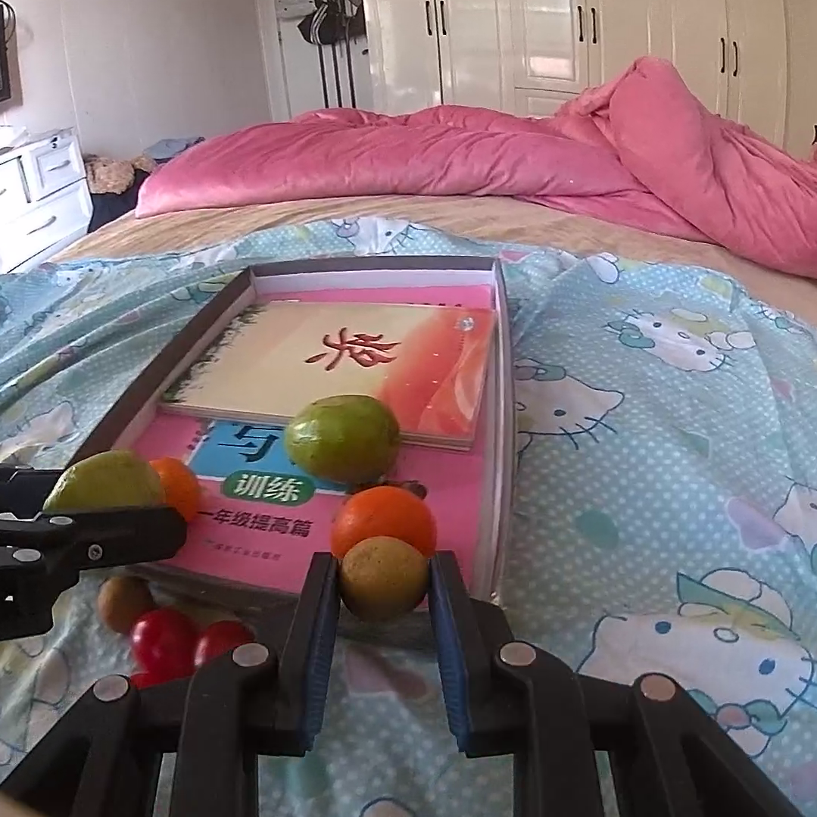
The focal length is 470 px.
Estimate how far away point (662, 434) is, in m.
0.213
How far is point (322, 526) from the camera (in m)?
0.209
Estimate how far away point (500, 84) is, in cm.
186.2
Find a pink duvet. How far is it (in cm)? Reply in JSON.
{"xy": [633, 153], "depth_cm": 49.4}
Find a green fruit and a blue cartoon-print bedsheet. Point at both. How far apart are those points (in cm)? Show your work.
Green fruit: at (347, 437), depth ~ 20.4 cm
Blue cartoon-print bedsheet: at (751, 509), depth ~ 16.7 cm
Offset in the image plane ~ 19.1 cm
Depth offset = 20.4 - 16.7 = 3.7 cm
Total distance = sqrt(offset in the image plane**2 + depth offset**2) = sqrt(19.1**2 + 3.7**2) = 19.5 cm
